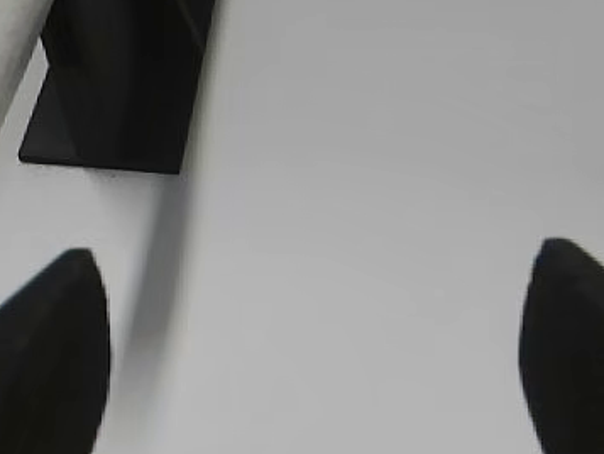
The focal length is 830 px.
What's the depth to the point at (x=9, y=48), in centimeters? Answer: Looks like 25.3 centimeters.
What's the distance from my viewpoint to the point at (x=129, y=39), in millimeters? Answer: About 389 millimeters from the camera.
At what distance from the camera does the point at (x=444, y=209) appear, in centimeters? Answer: 39.7 centimeters.
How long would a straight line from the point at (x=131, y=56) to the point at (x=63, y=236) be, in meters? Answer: About 0.090 meters.
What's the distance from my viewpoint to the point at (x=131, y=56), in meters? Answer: I'd estimate 0.397 meters.
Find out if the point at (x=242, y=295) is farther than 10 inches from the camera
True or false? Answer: true
